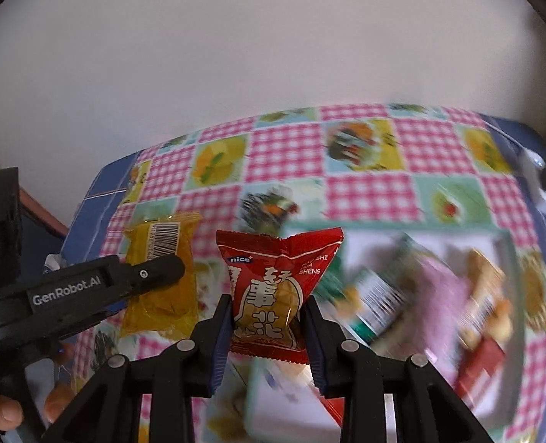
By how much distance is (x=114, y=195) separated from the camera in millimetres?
491

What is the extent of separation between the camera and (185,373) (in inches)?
2.38

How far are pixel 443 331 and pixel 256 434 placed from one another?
0.677 feet

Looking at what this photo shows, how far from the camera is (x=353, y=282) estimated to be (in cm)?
21.0

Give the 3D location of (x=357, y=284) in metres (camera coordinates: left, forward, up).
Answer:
(-0.081, 0.208, -0.059)

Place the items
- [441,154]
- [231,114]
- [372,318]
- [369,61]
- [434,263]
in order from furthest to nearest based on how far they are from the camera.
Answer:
1. [231,114]
2. [369,61]
3. [441,154]
4. [372,318]
5. [434,263]

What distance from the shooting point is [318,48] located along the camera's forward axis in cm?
31.2

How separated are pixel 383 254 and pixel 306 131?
0.794ft

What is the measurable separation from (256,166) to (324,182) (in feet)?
0.38

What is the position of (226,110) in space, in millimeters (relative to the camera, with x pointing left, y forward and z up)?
(93, 442, 229)

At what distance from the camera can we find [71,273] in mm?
70

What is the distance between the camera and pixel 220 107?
1.435 ft

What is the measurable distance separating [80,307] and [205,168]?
0.37 metres

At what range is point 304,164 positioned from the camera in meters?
0.34

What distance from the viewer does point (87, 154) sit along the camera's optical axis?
1.895 feet

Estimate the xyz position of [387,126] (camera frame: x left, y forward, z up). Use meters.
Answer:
(-0.189, 0.336, 0.159)

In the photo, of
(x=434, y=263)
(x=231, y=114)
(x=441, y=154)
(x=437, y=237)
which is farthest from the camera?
(x=231, y=114)

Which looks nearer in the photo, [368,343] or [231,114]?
[368,343]

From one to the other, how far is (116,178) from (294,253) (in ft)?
2.06

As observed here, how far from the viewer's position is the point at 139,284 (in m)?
0.12

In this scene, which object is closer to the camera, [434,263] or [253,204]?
[434,263]

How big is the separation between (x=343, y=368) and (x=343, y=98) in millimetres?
436

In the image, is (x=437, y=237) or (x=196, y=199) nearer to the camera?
(x=437, y=237)
